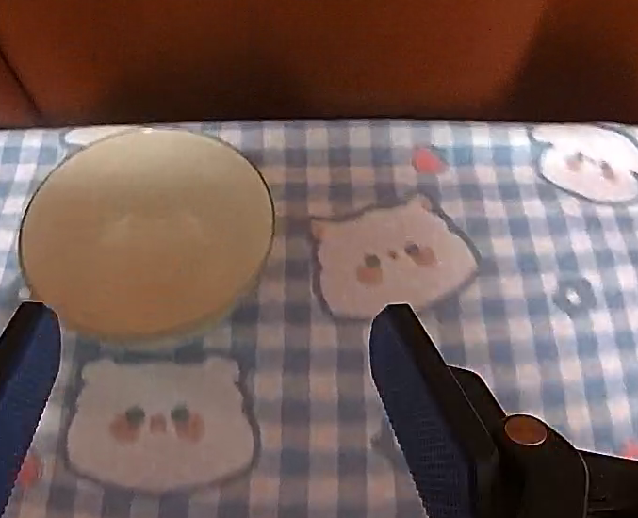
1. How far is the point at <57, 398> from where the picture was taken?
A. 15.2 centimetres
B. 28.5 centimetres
B.
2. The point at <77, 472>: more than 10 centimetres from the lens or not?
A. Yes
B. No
A.
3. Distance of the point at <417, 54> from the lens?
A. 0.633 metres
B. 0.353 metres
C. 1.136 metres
B.
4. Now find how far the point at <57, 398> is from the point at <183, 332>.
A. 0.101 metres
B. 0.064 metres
A.
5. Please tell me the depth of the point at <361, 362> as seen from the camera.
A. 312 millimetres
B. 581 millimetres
A.
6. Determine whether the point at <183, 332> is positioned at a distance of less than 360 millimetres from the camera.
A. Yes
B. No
A.
